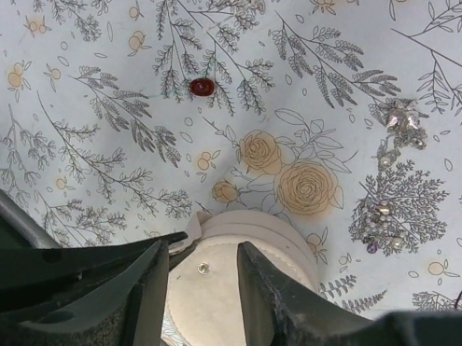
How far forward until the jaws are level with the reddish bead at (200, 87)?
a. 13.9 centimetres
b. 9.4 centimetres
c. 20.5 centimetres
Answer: a
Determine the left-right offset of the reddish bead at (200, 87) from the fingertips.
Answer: Left 0.3 centimetres.
